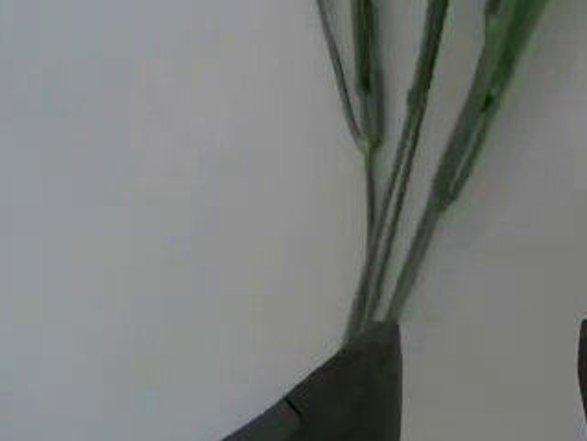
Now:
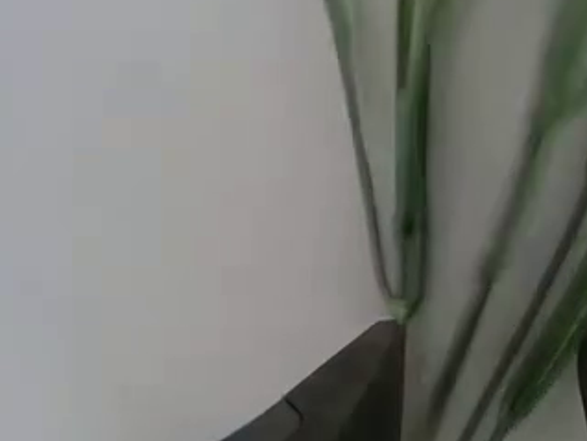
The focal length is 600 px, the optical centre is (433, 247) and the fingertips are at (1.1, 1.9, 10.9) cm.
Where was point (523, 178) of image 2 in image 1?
[437, 30]
